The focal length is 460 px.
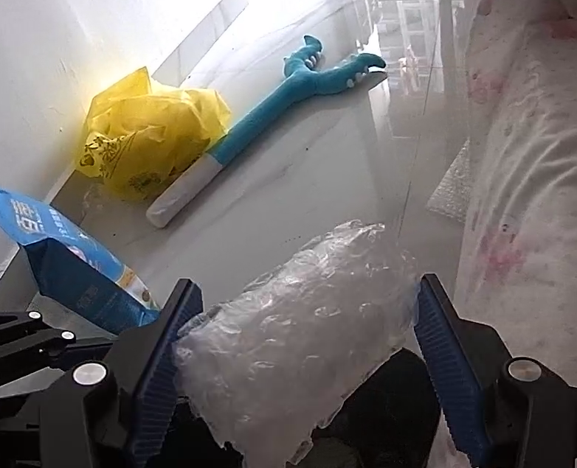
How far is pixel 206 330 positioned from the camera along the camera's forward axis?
0.100m

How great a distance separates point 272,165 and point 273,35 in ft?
1.897

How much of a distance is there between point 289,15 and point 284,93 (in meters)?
0.510

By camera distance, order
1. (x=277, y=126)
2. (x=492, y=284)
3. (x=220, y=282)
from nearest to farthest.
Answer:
(x=492, y=284) → (x=220, y=282) → (x=277, y=126)

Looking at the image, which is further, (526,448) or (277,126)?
(277,126)

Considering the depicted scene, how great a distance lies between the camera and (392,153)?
0.843m

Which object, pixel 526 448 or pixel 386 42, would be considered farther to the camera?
pixel 386 42

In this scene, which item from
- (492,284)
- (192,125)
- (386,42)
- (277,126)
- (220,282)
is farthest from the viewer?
(386,42)

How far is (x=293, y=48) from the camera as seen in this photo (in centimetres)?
118.3

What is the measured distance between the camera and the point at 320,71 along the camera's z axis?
39.26 inches

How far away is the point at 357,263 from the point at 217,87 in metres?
1.140

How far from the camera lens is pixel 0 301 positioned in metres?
0.791

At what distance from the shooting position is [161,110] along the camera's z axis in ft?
2.880

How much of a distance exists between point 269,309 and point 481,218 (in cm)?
24.3

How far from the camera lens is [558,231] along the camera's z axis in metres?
0.190

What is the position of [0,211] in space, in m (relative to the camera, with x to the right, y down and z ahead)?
(-0.383, -0.016, 0.517)

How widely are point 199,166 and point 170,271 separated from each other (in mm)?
228

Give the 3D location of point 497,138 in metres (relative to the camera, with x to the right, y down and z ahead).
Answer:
(0.157, -0.068, 0.310)

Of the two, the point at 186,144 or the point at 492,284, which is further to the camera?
the point at 186,144

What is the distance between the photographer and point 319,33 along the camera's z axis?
1.198 meters

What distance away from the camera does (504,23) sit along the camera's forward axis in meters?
0.291

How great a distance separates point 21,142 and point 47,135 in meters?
0.068

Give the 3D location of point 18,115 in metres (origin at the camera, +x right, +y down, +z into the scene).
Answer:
(-0.555, -0.221, 0.783)
